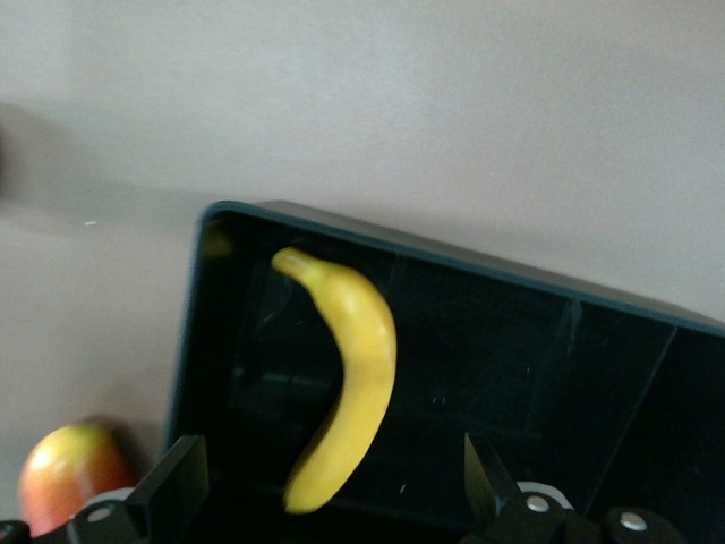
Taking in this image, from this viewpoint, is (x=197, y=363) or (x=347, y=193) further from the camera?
(x=347, y=193)

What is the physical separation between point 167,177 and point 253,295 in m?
0.092

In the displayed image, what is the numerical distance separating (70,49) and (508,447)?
0.392 meters

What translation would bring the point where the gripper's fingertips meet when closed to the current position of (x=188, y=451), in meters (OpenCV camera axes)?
(-0.045, -0.008, -0.028)

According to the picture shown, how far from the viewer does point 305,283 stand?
271mm

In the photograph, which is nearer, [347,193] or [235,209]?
[235,209]

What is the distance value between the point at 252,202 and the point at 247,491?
214mm

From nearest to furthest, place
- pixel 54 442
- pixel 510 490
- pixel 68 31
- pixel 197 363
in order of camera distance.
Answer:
pixel 510 490 < pixel 197 363 < pixel 68 31 < pixel 54 442

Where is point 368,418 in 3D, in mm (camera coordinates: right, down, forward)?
(2, 90, 280)

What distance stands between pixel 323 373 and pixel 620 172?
0.239 metres

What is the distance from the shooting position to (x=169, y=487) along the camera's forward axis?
0.121 meters

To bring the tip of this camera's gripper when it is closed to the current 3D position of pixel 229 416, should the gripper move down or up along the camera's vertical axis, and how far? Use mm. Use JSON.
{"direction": "down", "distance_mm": 39}

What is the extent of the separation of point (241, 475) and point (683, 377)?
325 millimetres

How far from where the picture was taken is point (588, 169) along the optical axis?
0.920ft

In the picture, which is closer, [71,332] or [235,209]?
[235,209]

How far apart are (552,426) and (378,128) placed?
25.1 cm

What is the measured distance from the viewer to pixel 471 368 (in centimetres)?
31.5

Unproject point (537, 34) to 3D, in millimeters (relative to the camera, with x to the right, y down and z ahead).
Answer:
(102, -144, 258)

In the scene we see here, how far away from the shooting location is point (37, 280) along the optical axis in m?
0.291

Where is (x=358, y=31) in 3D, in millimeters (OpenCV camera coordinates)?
(-4, -144, 255)

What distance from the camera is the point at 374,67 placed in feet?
0.856

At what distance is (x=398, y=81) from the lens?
26.3cm

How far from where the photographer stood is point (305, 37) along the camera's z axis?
10.06 inches

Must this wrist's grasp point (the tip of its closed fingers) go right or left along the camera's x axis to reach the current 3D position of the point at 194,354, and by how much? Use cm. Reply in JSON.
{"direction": "left", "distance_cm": 7.7}

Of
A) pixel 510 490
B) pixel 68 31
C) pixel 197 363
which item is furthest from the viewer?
pixel 68 31

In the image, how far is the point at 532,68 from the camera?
26.3 cm

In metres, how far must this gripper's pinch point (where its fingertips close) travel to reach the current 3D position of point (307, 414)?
0.165
